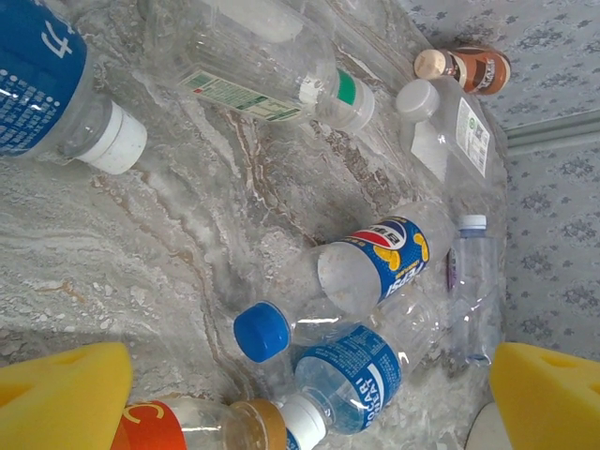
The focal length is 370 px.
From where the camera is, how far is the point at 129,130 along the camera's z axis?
169 mm

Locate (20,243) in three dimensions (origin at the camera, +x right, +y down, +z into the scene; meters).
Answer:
(-0.127, 0.008, 0.162)

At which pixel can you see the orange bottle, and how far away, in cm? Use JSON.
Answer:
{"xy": [178, 427], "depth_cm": 16.2}

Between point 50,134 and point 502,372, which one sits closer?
point 502,372

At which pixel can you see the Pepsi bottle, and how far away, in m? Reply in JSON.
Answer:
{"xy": [380, 262], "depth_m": 0.258}

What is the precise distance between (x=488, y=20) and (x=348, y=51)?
0.811 ft

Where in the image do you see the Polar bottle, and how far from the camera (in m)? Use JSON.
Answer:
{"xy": [352, 370], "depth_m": 0.236}

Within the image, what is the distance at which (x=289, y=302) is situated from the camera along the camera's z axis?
0.706 feet

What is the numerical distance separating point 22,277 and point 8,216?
0.028 m

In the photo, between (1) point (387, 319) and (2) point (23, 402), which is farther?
(1) point (387, 319)

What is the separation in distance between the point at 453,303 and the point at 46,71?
463mm

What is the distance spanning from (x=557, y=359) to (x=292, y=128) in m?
0.240

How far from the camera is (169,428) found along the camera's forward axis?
15.8 cm

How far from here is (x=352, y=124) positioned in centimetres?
28.2

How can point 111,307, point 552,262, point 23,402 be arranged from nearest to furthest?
1. point 23,402
2. point 111,307
3. point 552,262

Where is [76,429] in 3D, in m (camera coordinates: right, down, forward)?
(-0.047, 0.042, 0.074)

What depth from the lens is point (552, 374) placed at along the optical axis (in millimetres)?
71

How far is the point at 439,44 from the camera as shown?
509mm

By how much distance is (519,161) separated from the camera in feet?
2.390

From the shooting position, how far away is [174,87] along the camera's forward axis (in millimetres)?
219
